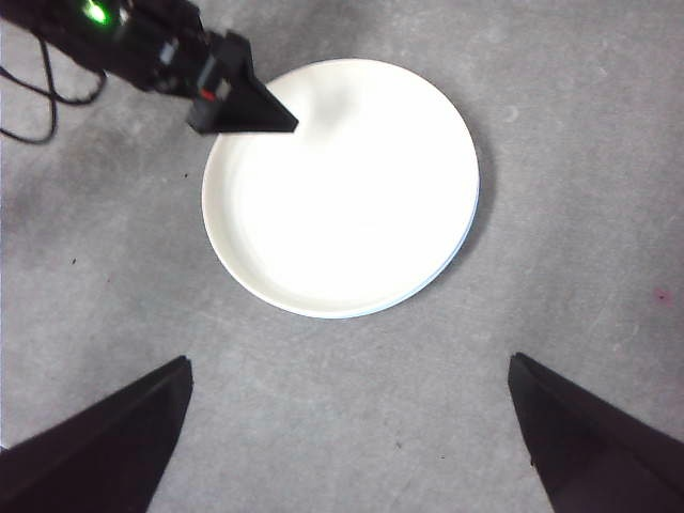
Q: What's the horizontal offset of the white plate at pixel (333, 218) from the tool tip in this view? Reply in plain English.
A: Should be 1.3 cm to the left.
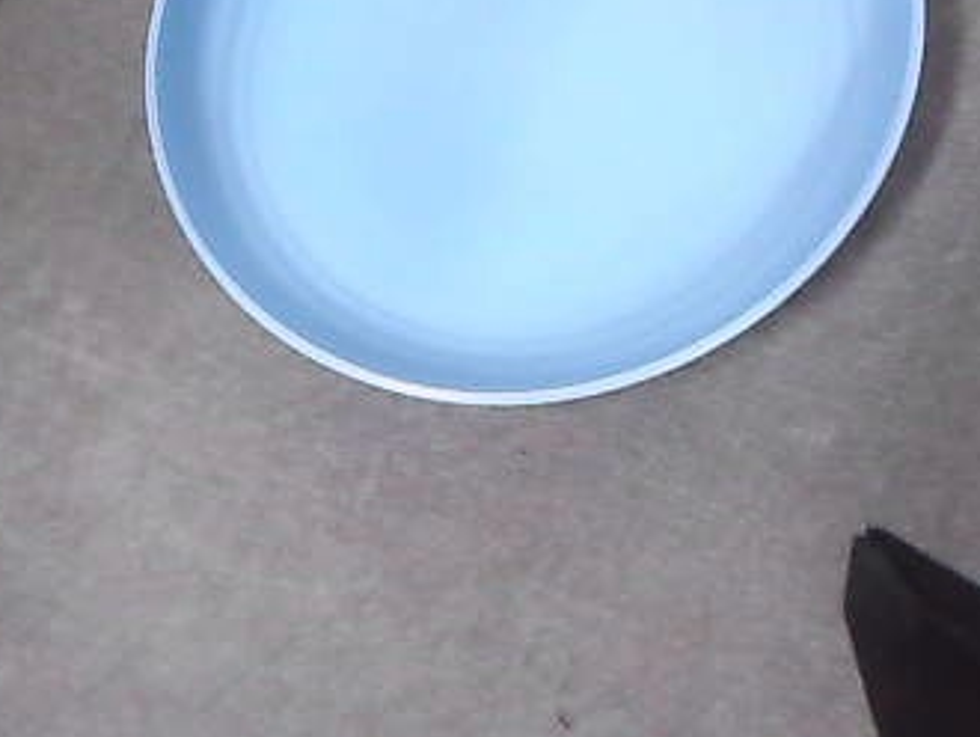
Q: What's the horizontal offset of the blue plate at pixel (539, 22) from the tool tip in this view? Reply in plain English.
A: Should be 3.6 cm to the right.
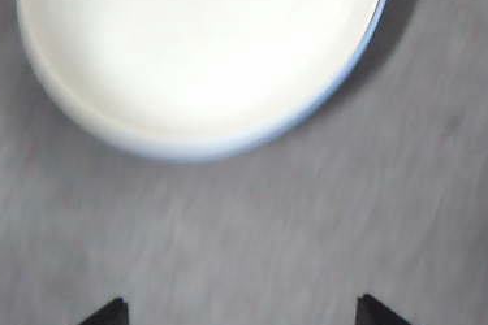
Q: What's the horizontal offset of the white plate at pixel (201, 1) from the tool tip in this view? Reply in plain English.
A: Should be 2.2 cm to the left.
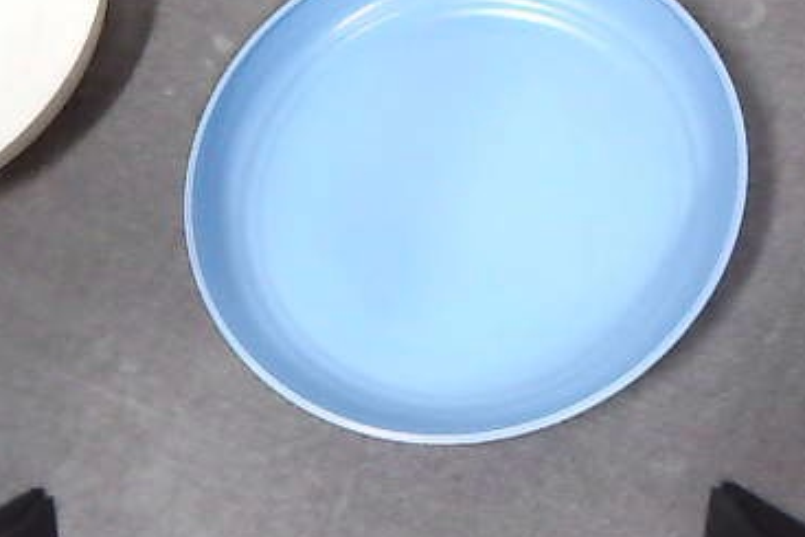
Q: What's the horizontal offset of the blue plate at pixel (468, 165) from the tool tip in this view? Reply in plain English.
A: Should be 3.3 cm to the right.
